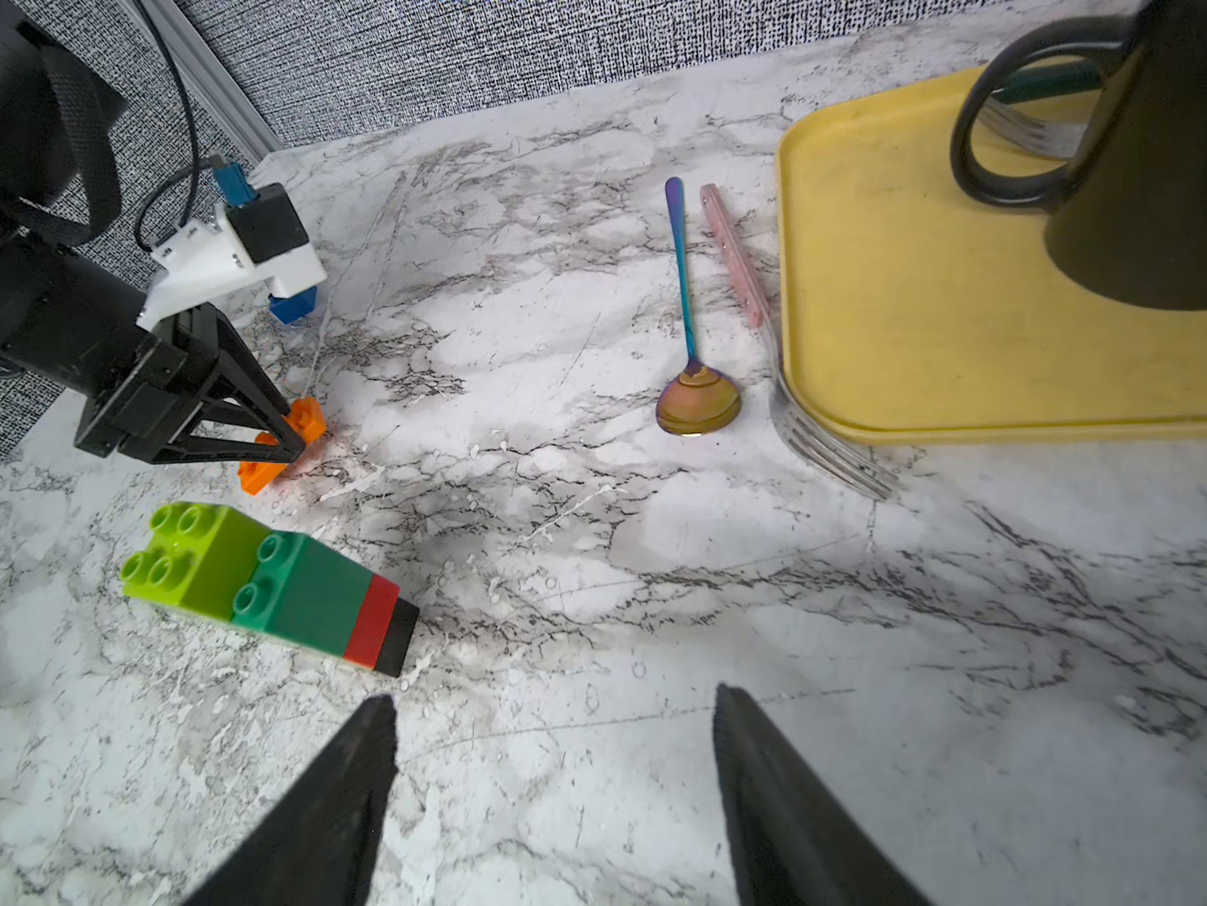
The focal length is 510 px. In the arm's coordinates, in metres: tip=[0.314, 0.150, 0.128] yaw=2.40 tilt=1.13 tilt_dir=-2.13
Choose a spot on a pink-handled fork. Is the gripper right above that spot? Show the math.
Pink-handled fork: pixel (822, 447)
Spot straight below the gripper: (669, 783)
Offset right in the picture ≈ 0.081 m
Offset up in the picture ≈ 0.110 m
Picture right, in the arm's axes = (cos(yaw), sin(yaw)) = (cos(2.40), sin(2.40)) = (-0.737, 0.675)
Picture up, in the arm's axes = (-sin(yaw), cos(yaw)) = (-0.675, -0.737)
Move = offset right * picture right + offset up * picture up = 0.081 * (-0.737, 0.675) + 0.110 * (-0.675, -0.737) = (-0.134, -0.026) m
New position = tip + move = (0.314, 0.150) + (-0.134, -0.026) = (0.180, 0.124) m
Length of the move = sqrt((-0.134)^2 + (-0.026)^2) = 0.136 m
Lined up (within 0.02 m)? 0.136 >= 0.02, so no
